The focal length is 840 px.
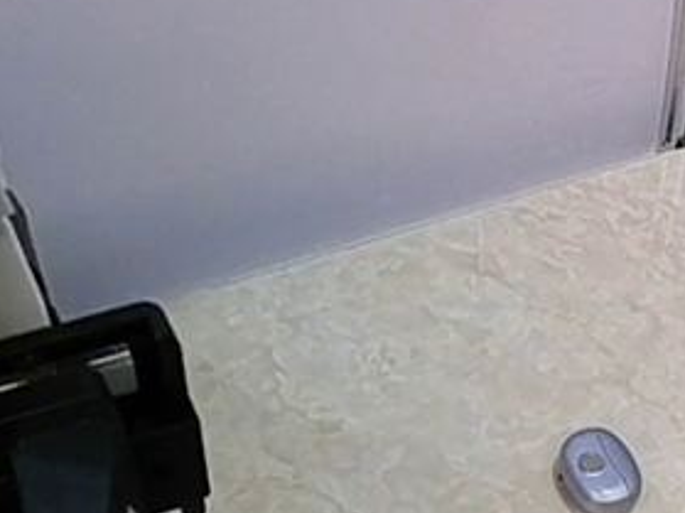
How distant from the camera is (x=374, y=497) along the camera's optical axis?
52.8 centimetres

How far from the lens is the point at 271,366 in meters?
0.63

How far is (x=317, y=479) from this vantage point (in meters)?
0.54

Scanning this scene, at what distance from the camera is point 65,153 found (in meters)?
0.63

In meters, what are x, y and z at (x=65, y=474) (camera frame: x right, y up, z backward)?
(-0.048, -0.038, -0.138)

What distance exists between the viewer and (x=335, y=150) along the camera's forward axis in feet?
2.40

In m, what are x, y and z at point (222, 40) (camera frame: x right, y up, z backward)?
(-0.090, 0.168, -0.632)

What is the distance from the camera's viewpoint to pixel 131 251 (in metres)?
0.71

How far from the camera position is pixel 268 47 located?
0.65 metres

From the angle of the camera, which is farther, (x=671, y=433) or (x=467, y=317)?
(x=467, y=317)

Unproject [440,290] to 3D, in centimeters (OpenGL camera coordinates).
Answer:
(8.0, -2.7, -67.8)

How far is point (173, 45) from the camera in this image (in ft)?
2.03

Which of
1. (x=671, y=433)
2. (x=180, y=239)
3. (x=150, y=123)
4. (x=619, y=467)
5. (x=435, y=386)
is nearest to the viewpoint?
(x=619, y=467)

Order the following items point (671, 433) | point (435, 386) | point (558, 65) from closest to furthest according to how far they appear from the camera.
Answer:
1. point (671, 433)
2. point (435, 386)
3. point (558, 65)

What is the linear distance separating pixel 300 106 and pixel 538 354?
278 mm

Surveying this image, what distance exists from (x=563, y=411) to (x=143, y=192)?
0.37 meters

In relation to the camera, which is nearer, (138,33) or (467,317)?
(138,33)

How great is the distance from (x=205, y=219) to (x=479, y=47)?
0.946 feet

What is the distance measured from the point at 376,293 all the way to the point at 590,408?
19.9 centimetres

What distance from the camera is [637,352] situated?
61.1cm

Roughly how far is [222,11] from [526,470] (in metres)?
0.40

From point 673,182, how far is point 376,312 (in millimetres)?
339

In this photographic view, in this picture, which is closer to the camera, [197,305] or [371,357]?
[371,357]
